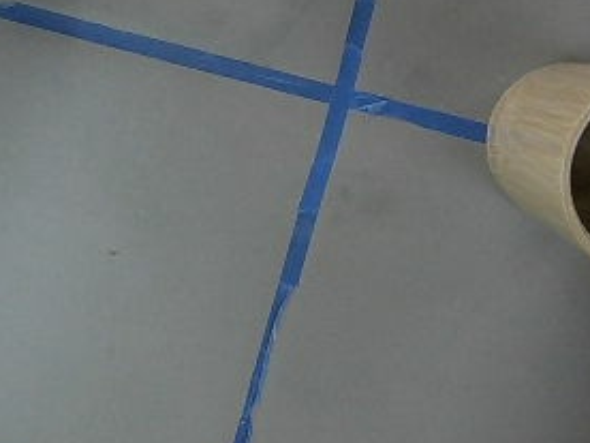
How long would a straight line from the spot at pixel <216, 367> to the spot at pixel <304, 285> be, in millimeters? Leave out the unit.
64
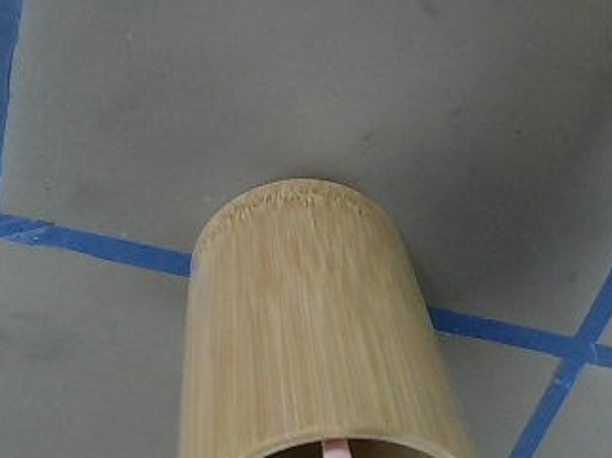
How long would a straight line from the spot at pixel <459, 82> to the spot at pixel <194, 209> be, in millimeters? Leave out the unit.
103
